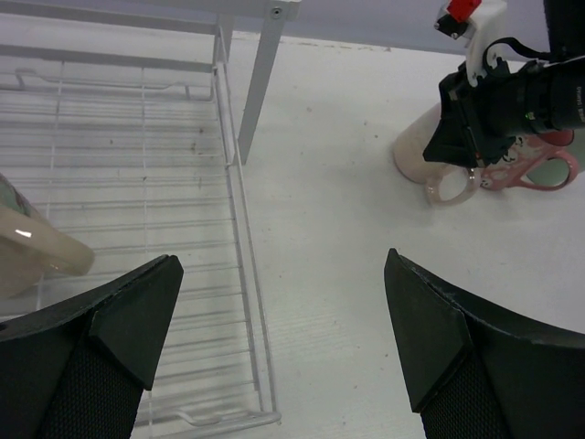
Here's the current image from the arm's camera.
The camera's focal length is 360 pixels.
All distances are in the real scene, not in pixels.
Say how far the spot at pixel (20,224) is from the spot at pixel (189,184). about 20.4 centimeters
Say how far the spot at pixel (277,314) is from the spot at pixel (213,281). about 7.7 centimeters
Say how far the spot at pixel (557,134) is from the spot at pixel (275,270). about 41.4 centimeters
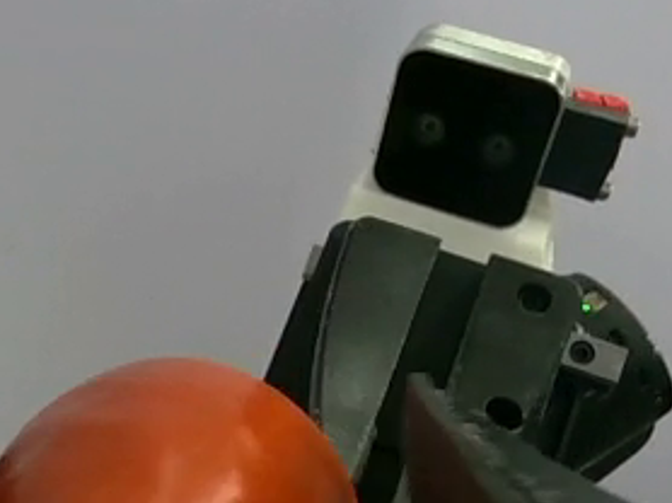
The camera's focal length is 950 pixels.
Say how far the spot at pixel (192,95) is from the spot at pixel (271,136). about 7.5 centimeters
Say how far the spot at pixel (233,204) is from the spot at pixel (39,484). about 66.8 centimeters
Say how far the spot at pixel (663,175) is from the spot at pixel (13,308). about 53.8 centimeters
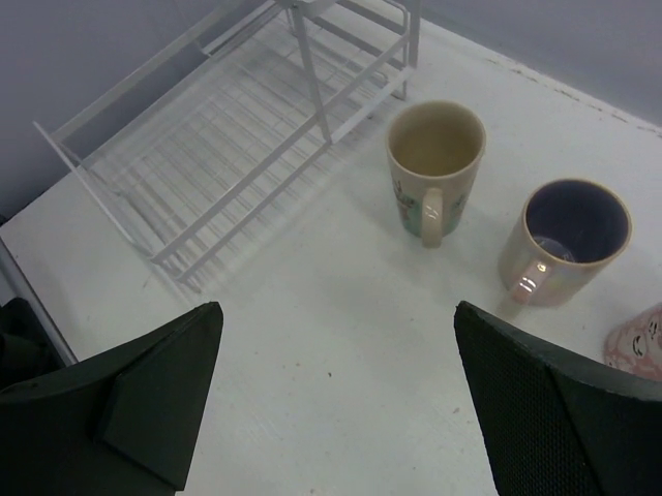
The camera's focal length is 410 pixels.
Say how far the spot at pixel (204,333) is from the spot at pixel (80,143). about 65.1 centimeters
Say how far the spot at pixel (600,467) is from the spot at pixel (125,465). about 9.0 centimeters
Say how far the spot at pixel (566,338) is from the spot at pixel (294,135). about 35.7 centimeters
